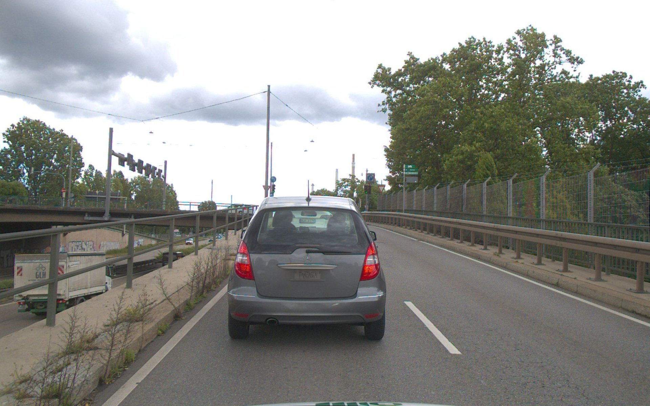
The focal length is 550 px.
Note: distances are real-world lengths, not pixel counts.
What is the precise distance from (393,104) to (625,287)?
3726 cm

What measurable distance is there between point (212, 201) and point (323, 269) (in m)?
51.6

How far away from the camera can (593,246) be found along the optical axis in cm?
1040

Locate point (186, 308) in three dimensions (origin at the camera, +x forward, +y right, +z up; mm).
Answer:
(7438, -1963, -1415)

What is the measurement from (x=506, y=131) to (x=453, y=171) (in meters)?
3.85

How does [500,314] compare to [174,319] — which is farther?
[500,314]

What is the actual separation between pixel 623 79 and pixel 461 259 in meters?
52.4

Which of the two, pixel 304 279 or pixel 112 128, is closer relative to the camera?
pixel 304 279

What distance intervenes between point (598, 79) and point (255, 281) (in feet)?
203

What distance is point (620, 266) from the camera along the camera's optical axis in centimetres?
1095

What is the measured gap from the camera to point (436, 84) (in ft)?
118

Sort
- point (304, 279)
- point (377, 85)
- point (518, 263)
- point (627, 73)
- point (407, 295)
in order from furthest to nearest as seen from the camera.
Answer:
point (627, 73), point (377, 85), point (518, 263), point (407, 295), point (304, 279)

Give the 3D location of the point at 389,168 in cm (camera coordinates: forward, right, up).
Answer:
(4401, 475, 237)

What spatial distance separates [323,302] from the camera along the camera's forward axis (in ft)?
18.3

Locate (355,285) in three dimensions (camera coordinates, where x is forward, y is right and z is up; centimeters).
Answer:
(570, 26, -85)

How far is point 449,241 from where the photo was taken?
20.2m

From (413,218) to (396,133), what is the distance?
31.7 feet

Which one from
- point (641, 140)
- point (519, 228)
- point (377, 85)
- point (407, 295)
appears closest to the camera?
point (407, 295)

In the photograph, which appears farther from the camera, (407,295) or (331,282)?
(407,295)

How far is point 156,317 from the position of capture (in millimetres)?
6458

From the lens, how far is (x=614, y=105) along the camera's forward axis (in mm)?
56519

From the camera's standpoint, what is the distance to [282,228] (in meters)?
7.20

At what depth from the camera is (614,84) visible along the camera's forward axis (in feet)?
201
